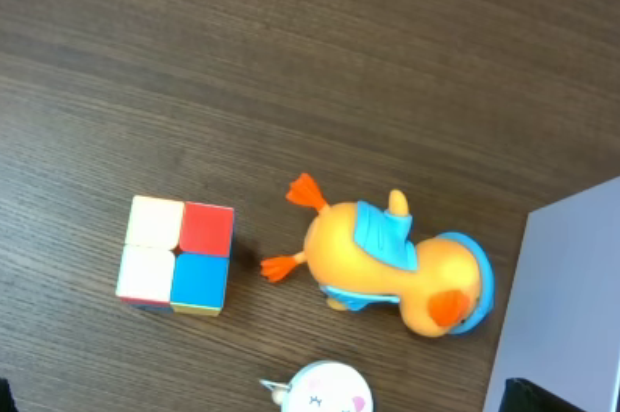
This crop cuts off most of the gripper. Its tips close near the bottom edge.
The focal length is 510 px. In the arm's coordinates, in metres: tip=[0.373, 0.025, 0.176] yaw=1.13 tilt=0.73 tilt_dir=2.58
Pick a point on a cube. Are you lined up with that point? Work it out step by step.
Cube: pixel (200, 269)
Spot straight below the gripper: (218, 376)
Gap right in the picture ≈ -0.011 m
Gap up in the picture ≈ 0.049 m
Picture right, in the arm's axes = (cos(yaw), sin(yaw)) = (cos(1.13), sin(1.13)) = (0.427, 0.904)
Picture up, in the arm's axes = (-sin(yaw), cos(yaw)) = (-0.904, 0.427)
Move = gap right × picture right + gap up × picture up = -0.011 × (0.427, 0.904) + 0.049 × (-0.904, 0.427) = (-0.049, 0.011) m
New position = tip + move = (0.373, 0.025) + (-0.049, 0.011) = (0.324, 0.036) m
Length of the move = √((-0.049)² + 0.011²) = 0.050 m
Lined up (within 0.02 m)? 0.050 ≥ 0.02, so no
